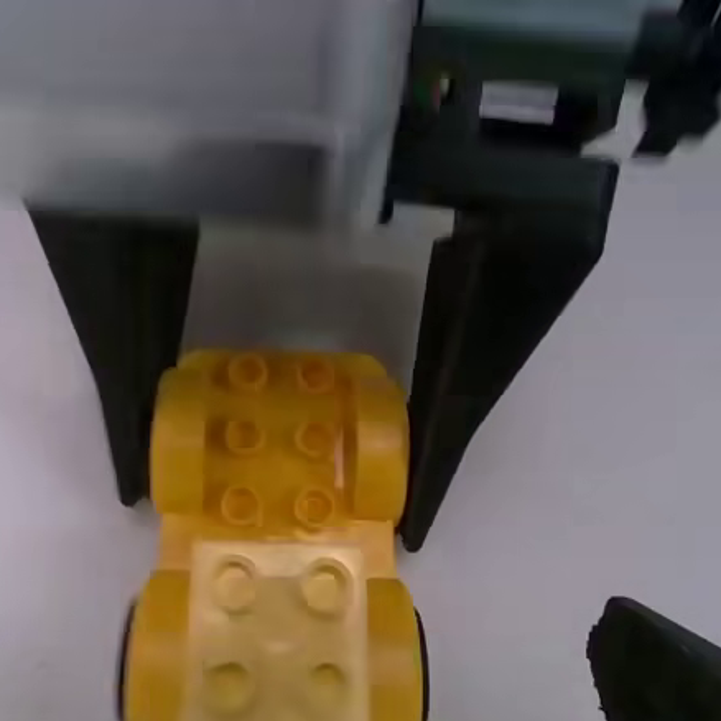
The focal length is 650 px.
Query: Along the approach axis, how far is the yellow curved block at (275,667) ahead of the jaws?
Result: 0.016 m.
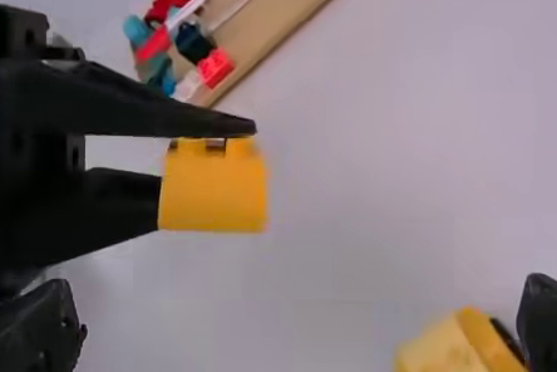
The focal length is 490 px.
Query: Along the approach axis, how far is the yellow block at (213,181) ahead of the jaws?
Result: 0.055 m.
